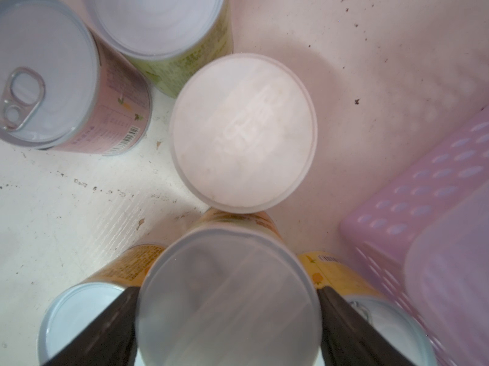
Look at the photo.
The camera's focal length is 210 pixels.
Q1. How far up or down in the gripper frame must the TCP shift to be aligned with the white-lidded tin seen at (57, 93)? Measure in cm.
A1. Up by 7.8cm.

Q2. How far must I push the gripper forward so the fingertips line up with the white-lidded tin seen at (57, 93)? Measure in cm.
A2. Around 5.6cm.

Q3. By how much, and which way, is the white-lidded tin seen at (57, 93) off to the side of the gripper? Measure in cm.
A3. Left by 9.7cm.

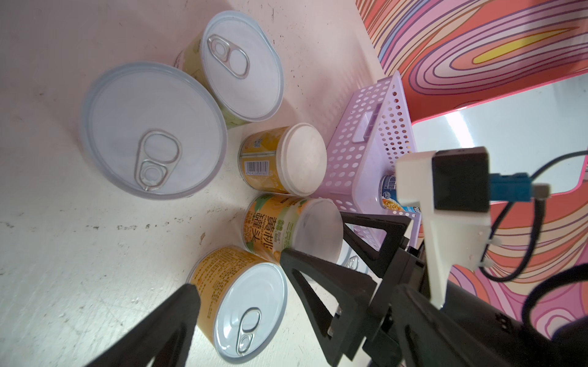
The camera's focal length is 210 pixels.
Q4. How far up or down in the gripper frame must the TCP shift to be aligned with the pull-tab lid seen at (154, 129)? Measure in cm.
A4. Up by 5.9cm.

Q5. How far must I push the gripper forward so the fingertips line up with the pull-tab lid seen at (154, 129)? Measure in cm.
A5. Around 5.6cm.

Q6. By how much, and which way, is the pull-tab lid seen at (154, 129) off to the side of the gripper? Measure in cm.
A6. Left by 8.1cm.

